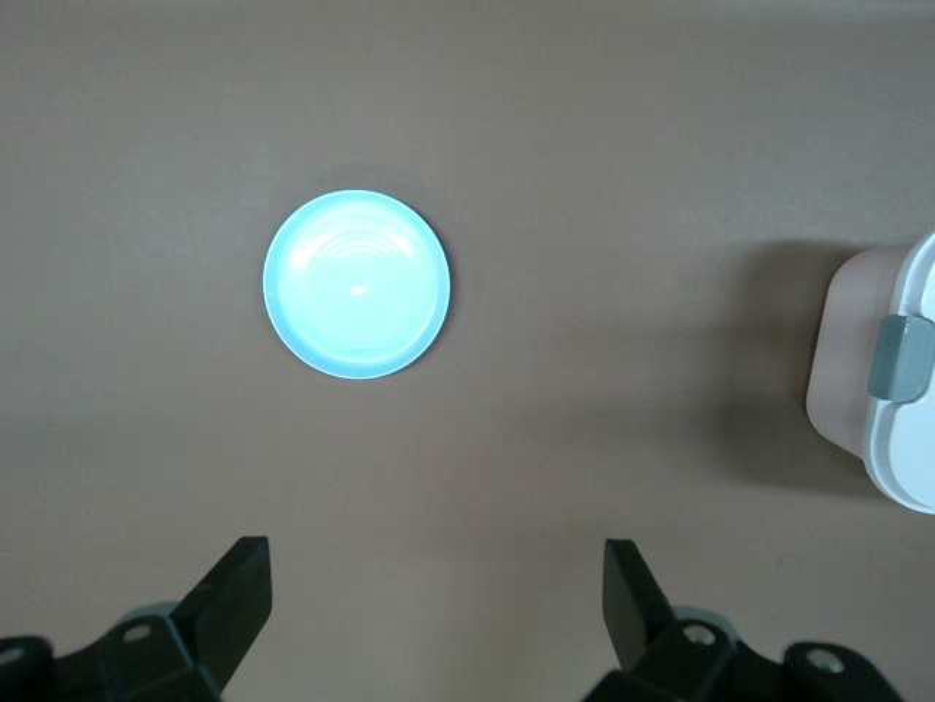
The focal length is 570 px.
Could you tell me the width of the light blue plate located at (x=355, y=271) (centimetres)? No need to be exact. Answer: 19 cm
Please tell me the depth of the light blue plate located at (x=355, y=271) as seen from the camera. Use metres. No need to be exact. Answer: 0.57 m
